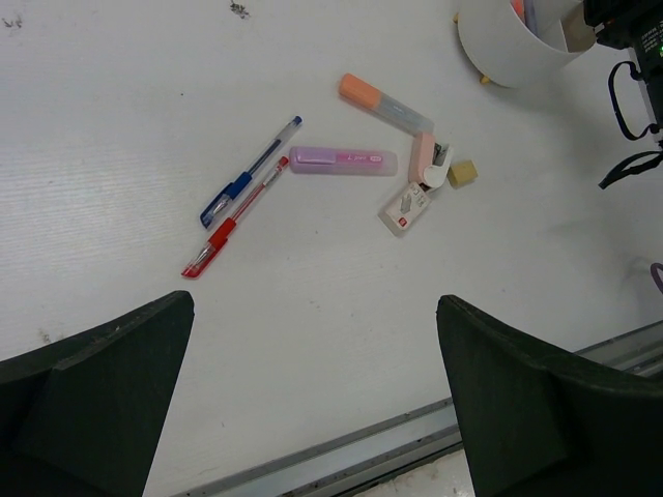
Shove the white block at column 407, row 209 away from the red pen at column 235, row 220: does it go left or right in this picture?
(a) left
(b) right
b

From the camera's view, which of the two is not the rightmost: the orange marker at column 385, row 103 or the red pen at column 235, row 220?
(a) the orange marker
(b) the red pen
b

From the camera's view, if a tape measure were pulled out from the blue pen at column 251, row 173 to reach the gripper, which way would it extend, left or right?
(a) left
(b) right
b

If this image is rotated 90 degrees counterclockwise, would the orange marker at column 385, row 103 end up below or above the gripper?
(a) below
(b) above
b

If the arm picks up objects in order from the left of the image to the right, which does it grab first, the white block at column 407, row 209 or the blue pen at column 251, row 173?
(a) the white block
(b) the blue pen
b

